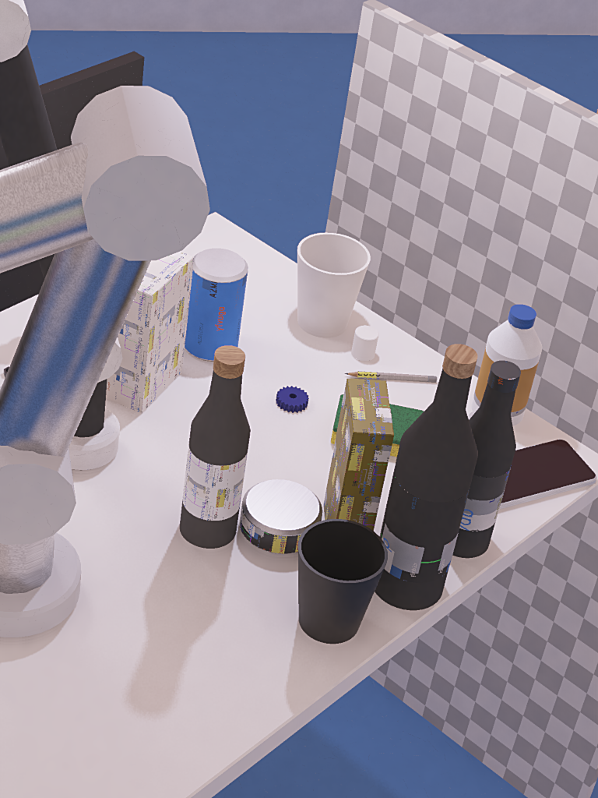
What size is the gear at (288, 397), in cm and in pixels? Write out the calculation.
Physical size ≈ 3.6 cm
Opposite edges: (276, 396), (307, 401)
Size in the image = sqrt((307 - 276)^2 + (401 - 396)^2) = 31 px
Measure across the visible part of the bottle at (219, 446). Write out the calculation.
Physical size ≈ 6.0 cm
Opposite edges: (188, 443), (248, 450)
Size in the image = sqrt((248 - 188)^2 + (450 - 443)^2) = 60 px
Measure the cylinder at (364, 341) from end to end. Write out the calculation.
Physical size ≈ 4.1 cm
Opposite edges: (361, 360), (368, 326)
Size in the image = sqrt((368 - 361)^2 + (360 - 326)^2) = 35 px
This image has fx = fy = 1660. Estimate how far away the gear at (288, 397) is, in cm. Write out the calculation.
Distance from the camera = focal length * physical size / size in the image = 1660 * 3.6 / 31 = 192.8 cm
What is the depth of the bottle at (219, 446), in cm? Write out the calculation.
Distance from the camera = focal length * physical size / size in the image = 1660 * 6.0 / 60 = 166.0 cm
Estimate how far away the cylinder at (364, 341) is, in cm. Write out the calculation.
Distance from the camera = focal length * physical size / size in the image = 1660 * 4.1 / 35 = 194.5 cm
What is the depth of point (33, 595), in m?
1.59
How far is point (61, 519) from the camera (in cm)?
151.3
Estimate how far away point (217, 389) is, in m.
1.61
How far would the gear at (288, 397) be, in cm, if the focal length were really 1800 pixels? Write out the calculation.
Distance from the camera = focal length * physical size / size in the image = 1800 * 3.6 / 31 = 209.0 cm
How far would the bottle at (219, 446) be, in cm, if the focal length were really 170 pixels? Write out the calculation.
Distance from the camera = focal length * physical size / size in the image = 170 * 6.0 / 60 = 17.0 cm
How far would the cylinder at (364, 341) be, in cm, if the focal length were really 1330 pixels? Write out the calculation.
Distance from the camera = focal length * physical size / size in the image = 1330 * 4.1 / 35 = 155.8 cm
